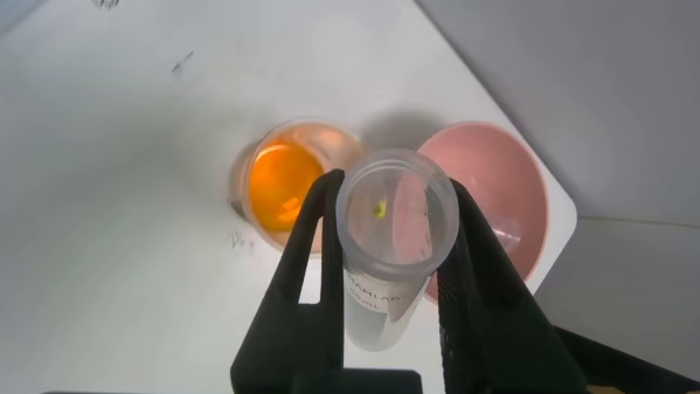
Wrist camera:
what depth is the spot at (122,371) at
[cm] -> ~27.1cm
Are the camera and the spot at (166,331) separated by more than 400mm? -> No
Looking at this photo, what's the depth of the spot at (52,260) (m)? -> ~0.255m
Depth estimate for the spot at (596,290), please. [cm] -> ~55.3cm
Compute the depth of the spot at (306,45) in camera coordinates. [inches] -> ~12.5in
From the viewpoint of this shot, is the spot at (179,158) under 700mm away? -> Yes
